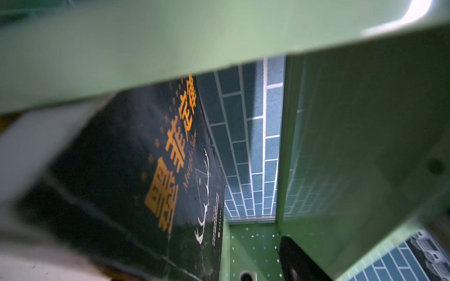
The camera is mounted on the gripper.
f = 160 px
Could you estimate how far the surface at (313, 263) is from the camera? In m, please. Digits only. 0.07
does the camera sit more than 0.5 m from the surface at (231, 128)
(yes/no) no
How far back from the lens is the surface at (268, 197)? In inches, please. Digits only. 26
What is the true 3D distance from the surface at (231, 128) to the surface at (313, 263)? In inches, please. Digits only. 13
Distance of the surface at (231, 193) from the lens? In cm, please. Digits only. 63
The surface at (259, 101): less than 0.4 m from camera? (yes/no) yes
